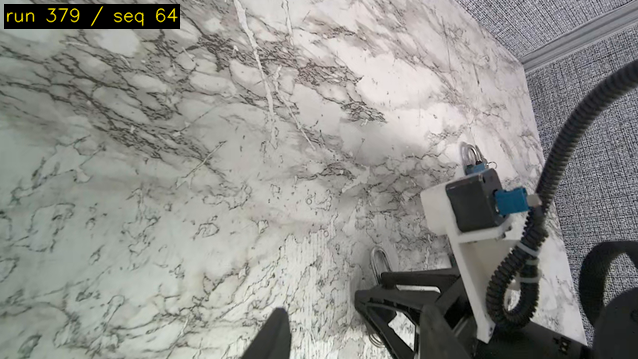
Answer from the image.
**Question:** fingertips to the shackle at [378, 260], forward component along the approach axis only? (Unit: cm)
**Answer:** 15.9 cm

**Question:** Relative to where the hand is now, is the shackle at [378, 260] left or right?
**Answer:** right

